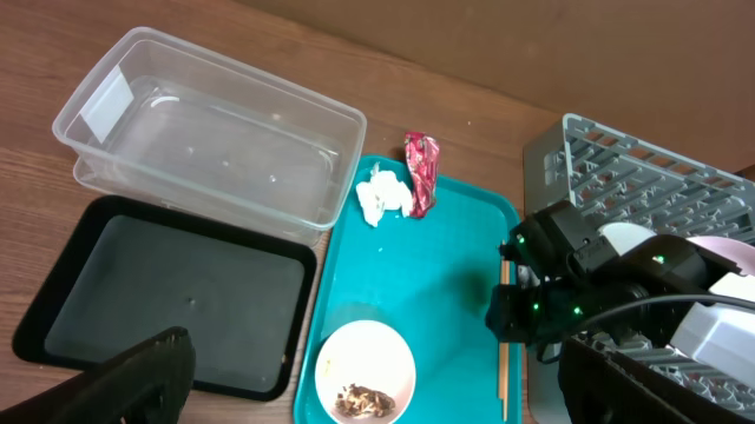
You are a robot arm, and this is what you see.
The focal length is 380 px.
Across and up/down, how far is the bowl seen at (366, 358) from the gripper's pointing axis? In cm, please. The sideways and vertical offset from the gripper's axis to the bowl seen at (366, 358) is 1.6 centimetres to the left and 30.4 centimetres down.
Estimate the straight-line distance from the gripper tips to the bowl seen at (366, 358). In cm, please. Measured from the fingertips, the bowl seen at (366, 358) is 41.4 centimetres away.
